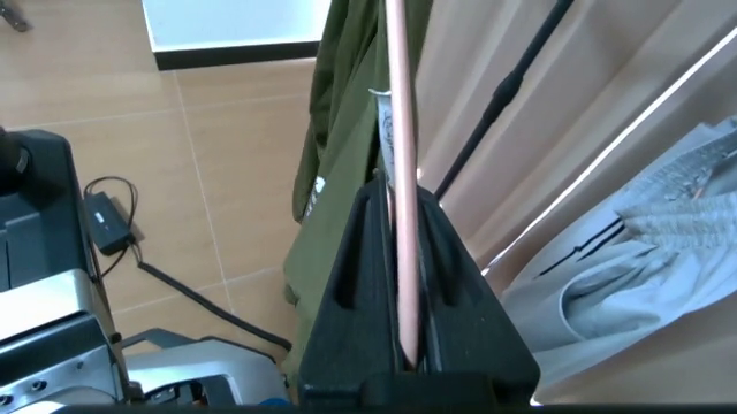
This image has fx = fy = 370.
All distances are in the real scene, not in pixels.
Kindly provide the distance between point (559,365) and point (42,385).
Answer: Roughly 506 mm.
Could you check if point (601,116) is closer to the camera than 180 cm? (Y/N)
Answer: Y.
